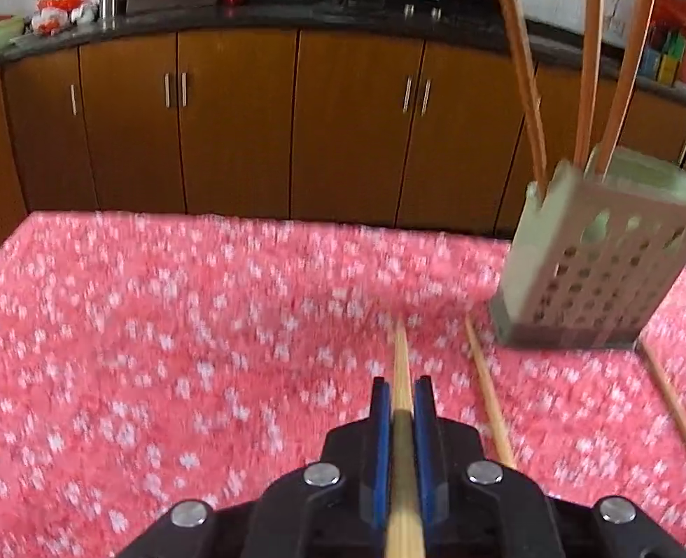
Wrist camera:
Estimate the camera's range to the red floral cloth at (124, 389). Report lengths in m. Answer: 0.24 m.
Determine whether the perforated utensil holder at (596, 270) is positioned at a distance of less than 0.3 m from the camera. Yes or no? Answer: Yes.
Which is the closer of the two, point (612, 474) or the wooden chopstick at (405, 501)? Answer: The wooden chopstick at (405, 501).
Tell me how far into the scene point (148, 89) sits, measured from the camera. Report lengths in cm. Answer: 118 cm.
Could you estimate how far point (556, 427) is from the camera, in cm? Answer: 24 cm.
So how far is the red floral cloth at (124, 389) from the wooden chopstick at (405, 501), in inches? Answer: 9 in.
